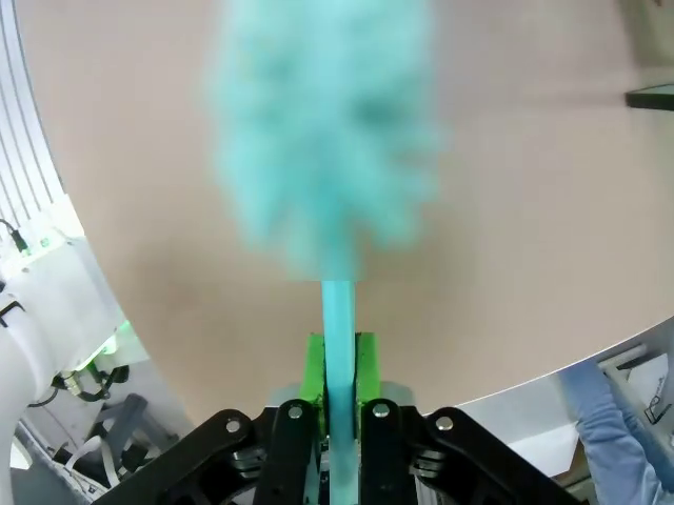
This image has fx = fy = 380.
<question>Find the depth of the spot at pixel 238,337.</question>
<answer>283 millimetres</answer>
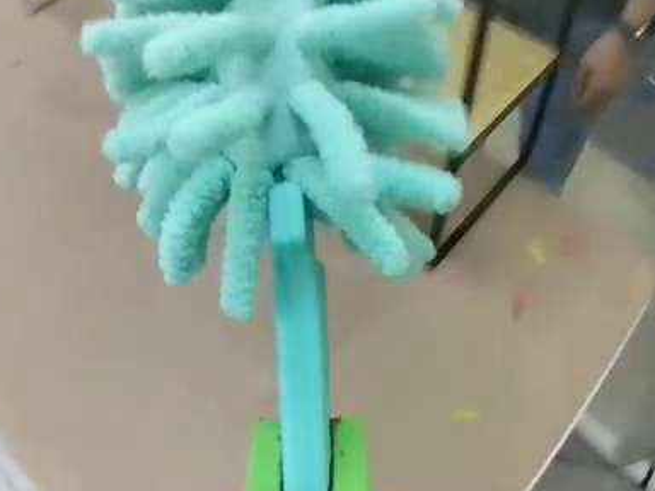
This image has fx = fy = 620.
<question>Find the depth of the spot at pixel 417,479.</question>
<answer>507 millimetres</answer>
